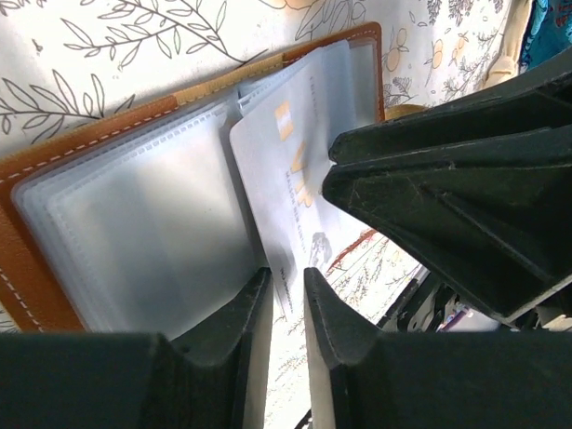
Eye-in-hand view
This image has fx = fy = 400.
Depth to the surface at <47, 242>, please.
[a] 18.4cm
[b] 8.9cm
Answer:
[b] 8.9cm
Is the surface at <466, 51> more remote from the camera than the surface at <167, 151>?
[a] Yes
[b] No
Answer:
[a] Yes
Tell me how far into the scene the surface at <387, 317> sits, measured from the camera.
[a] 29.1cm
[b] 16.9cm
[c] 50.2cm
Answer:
[a] 29.1cm
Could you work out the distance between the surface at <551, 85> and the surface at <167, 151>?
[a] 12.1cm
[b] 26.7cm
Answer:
[a] 12.1cm
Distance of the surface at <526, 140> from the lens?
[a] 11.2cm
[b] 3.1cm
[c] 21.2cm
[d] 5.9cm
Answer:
[a] 11.2cm
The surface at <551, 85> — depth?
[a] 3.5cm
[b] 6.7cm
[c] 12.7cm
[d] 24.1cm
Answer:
[c] 12.7cm
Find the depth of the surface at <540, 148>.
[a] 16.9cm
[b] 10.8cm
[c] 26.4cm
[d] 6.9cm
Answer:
[b] 10.8cm
